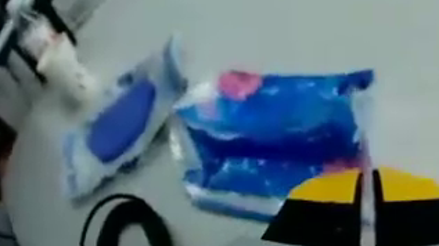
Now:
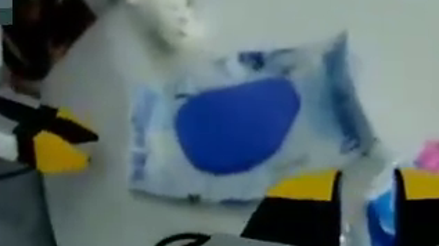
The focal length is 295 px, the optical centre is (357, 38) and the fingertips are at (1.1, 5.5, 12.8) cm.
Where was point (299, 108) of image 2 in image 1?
[155, 93]
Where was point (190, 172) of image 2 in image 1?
[101, 167]
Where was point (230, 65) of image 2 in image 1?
[113, 90]
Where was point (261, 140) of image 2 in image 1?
[135, 123]
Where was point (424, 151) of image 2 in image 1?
[226, 83]
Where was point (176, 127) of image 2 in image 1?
[89, 145]
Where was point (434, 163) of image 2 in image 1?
[232, 88]
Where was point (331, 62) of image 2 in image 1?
[166, 55]
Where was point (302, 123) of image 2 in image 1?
[158, 102]
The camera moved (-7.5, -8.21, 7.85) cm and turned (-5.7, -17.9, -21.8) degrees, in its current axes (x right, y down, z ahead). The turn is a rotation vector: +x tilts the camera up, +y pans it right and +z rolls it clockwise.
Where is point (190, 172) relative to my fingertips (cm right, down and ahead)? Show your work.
Match in image 1: (101, 167)
Lens distortion: too large to triangulate
Depth ≈ 17.0 cm
Right of the camera ≈ -12.0 cm
Down from the camera ≈ 9.6 cm
Offset = (right, down, depth) - fingertips = (-12.0, 9.6, 17.0) - (1.1, 5.5, 12.8) = (-13.1, 4.1, 4.2) cm
Between the fingers? no
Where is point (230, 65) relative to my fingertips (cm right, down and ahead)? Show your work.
Match in image 1: (113, 90)
Lens distortion: too large to triangulate
Depth ≈ 23.4 cm
Right of the camera ≈ -10.9 cm
Down from the camera ≈ 2.3 cm
Offset = (right, down, depth) - fingertips = (-10.9, 2.3, 23.4) - (1.1, 5.5, 12.8) = (-12.0, -3.2, 10.6) cm
Between the fingers? no
